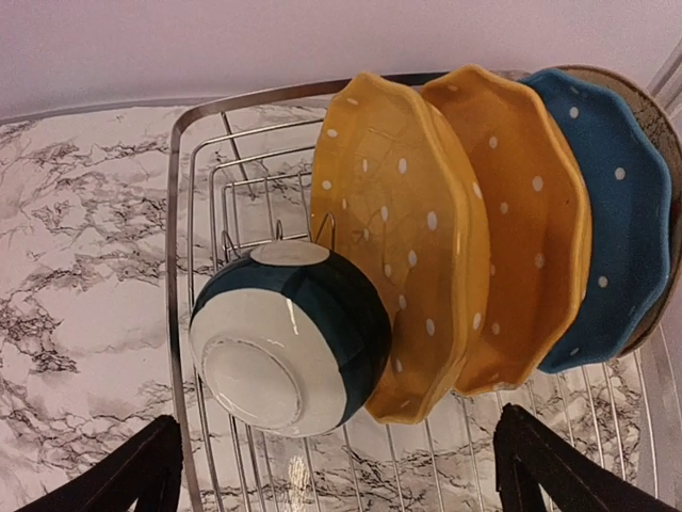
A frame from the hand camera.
Looking at the point at (455, 481) and the point at (95, 19), what sits nearer the lens is the point at (455, 481).
Going straight from the point at (189, 399) to the point at (95, 19) covers 41.5 cm.
Judging by eye, the point at (97, 261) is 32.2 cm from the camera.
The Euclidean distance from the point at (369, 113) to the point at (428, 261) measures 9.6 cm.
The camera's distance to the point at (432, 224) comes out to 15.5 cm.
The z-distance from the camera to the point at (428, 261) is 15.8 cm.
